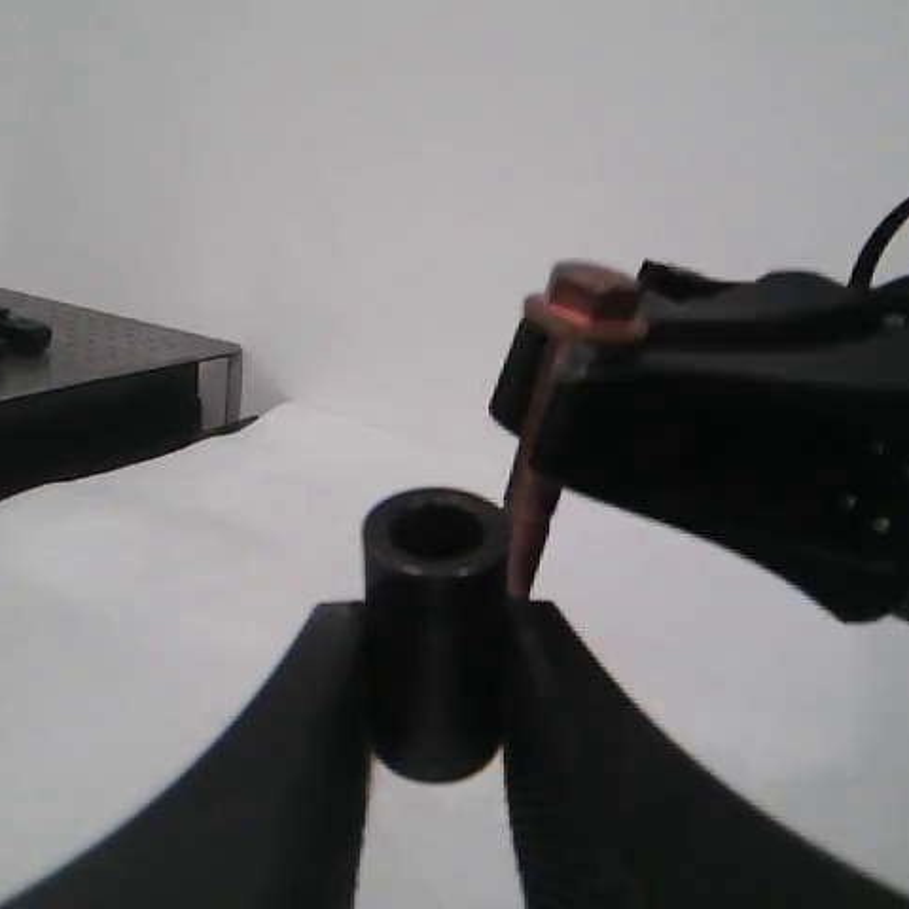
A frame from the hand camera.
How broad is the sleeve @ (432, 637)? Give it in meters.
It's about 0.017 m across.
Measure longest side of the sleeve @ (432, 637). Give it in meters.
I'd guess 0.035 m.
